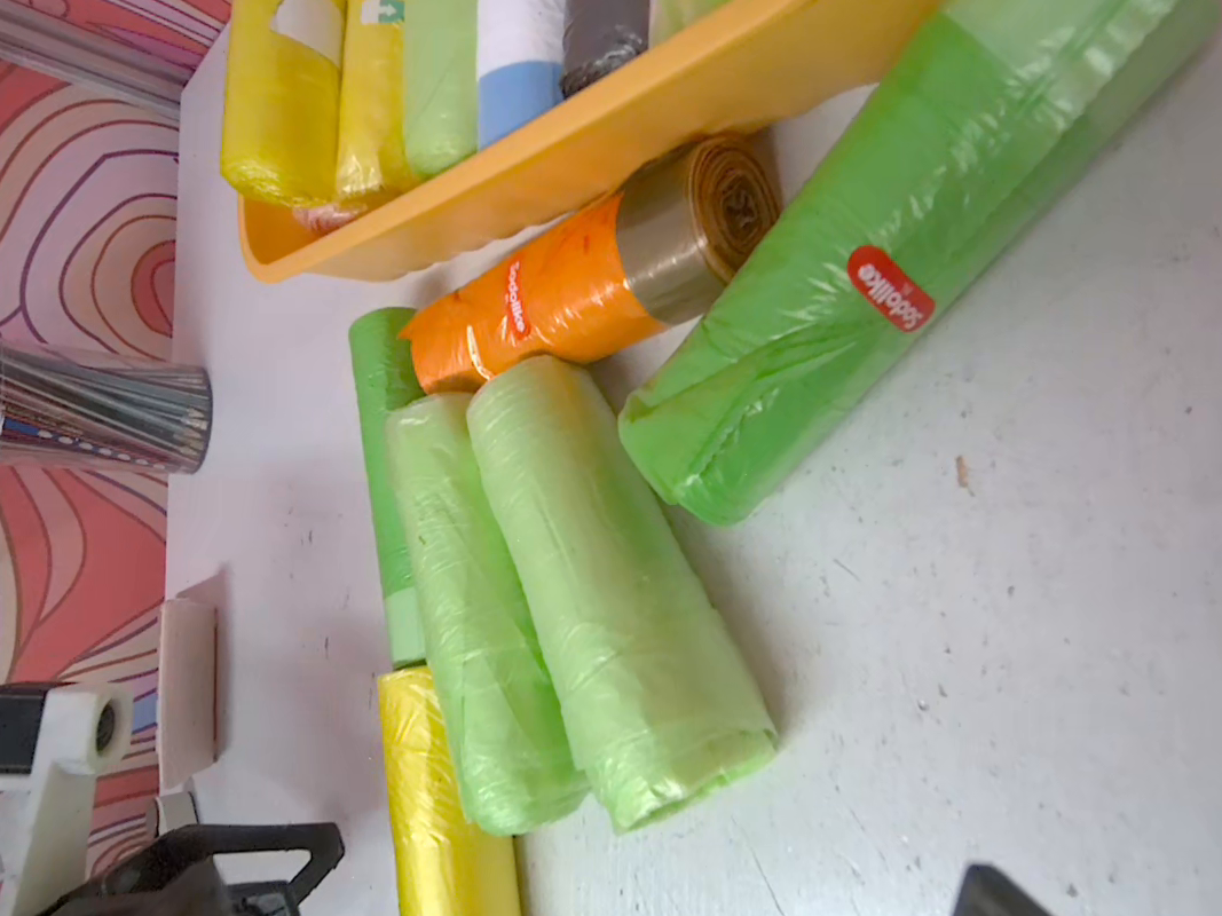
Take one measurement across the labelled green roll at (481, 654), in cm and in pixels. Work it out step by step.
Real size ~ 14.5 cm
Edge pixels: (407, 406), (534, 827)
Size in the image = sqrt((534 - 407)**2 + (827 - 406)**2) = 440 px
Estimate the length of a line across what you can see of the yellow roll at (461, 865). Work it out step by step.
Real size ~ 4.4 cm
Edge pixels: (398, 871), (514, 861)
Size in the image = sqrt((514 - 398)**2 + (871 - 861)**2) = 116 px
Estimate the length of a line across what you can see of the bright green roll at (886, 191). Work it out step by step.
Real size ~ 4.2 cm
Edge pixels: (833, 150), (984, 268)
Size in the image = sqrt((984 - 833)**2 + (268 - 150)**2) = 192 px
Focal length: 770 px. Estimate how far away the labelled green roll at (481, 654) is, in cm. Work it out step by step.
Distance = focal length * real size / size in the image = 770 * 14.5 / 440 = 25.4 cm
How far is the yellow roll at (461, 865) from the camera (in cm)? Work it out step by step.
Distance = focal length * real size / size in the image = 770 * 4.4 / 116 = 29.2 cm
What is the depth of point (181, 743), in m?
0.54
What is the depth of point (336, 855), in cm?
37.5
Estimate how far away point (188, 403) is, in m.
0.61
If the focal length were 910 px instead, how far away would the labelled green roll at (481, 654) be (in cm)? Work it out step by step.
Distance = focal length * real size / size in the image = 910 * 14.5 / 440 = 30.0 cm
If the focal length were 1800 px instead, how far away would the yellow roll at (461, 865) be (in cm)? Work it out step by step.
Distance = focal length * real size / size in the image = 1800 * 4.4 / 116 = 68.3 cm
